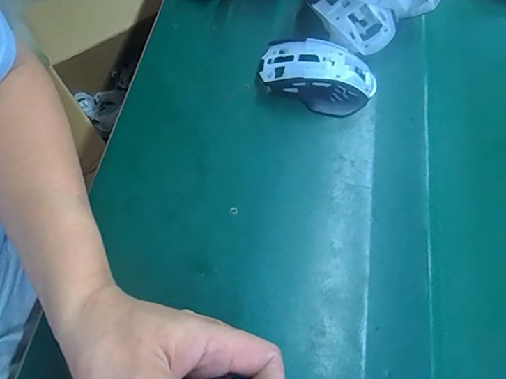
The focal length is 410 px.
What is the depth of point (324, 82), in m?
0.389
